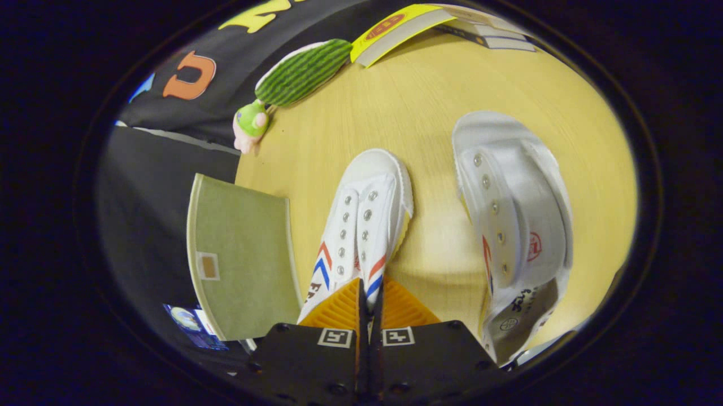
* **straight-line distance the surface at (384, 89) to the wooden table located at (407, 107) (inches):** 2.7
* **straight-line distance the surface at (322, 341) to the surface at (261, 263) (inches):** 9.1
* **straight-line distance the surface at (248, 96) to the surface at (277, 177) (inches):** 20.6
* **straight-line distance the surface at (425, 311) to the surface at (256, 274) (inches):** 9.5
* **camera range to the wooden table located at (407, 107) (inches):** 7.8
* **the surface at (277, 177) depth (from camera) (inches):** 14.4
